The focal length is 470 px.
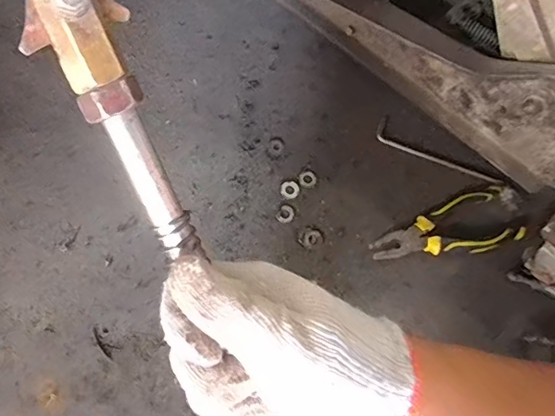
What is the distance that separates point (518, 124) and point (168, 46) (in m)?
0.473

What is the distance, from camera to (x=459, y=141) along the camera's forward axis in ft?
2.203

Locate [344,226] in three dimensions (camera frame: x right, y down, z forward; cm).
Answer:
(8.3, 2.3, 62.3)

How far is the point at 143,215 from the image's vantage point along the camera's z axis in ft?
1.916

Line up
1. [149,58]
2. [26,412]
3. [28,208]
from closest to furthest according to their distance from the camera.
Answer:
[26,412] < [28,208] < [149,58]

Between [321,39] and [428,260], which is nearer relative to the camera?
[428,260]

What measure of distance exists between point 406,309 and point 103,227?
1.263ft

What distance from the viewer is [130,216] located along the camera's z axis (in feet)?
1.917

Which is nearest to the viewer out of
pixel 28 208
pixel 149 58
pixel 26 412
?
pixel 26 412

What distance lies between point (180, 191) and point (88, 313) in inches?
7.30

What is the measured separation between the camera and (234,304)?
0.199 m

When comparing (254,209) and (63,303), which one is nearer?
(63,303)

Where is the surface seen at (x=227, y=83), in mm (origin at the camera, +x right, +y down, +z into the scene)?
(-72, -177, 665)

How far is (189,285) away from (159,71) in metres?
0.523

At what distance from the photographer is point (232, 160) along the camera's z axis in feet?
2.055

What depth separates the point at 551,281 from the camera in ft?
1.968

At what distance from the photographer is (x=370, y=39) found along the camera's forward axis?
0.681 meters

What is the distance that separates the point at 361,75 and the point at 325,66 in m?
0.053

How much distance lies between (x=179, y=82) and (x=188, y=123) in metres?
0.067

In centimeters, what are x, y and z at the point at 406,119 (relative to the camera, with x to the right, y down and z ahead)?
(17.5, -12.4, 68.1)

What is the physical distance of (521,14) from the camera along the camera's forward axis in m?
0.538

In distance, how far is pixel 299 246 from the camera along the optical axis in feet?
1.975

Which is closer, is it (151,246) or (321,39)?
(151,246)
